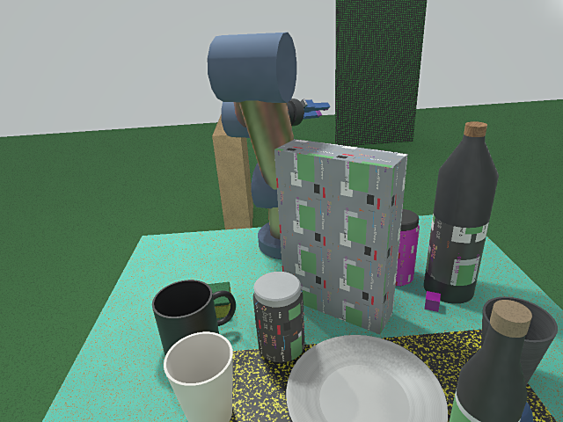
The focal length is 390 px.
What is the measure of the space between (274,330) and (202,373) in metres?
0.114

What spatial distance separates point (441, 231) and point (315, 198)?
229mm

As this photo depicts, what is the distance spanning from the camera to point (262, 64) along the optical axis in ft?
1.873

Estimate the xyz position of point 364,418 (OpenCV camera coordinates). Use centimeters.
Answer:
(10.8, 26.8, 50.5)

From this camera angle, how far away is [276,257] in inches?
33.29

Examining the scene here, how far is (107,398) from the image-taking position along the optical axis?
0.558 metres

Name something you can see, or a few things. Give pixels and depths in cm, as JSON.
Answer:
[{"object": "block", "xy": [432, 301], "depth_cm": 67.3}, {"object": "box", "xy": [341, 227], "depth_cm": 59.2}, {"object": "bottle", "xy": [461, 217], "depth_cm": 62.0}, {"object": "mug", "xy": [186, 303], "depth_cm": 65.7}]

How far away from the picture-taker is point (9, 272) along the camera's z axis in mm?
2145

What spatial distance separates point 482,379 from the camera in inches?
14.45

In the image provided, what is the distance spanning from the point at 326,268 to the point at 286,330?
0.427 feet

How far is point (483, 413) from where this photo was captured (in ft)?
1.217

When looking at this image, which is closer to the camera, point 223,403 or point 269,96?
point 223,403

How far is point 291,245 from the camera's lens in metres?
0.667

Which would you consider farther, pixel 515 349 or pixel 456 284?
pixel 456 284

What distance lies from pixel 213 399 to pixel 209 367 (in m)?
0.069

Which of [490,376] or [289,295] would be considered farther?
[289,295]

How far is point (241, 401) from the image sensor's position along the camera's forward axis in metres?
0.542

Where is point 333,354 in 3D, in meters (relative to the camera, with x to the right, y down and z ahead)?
(0.079, 0.218, 0.591)
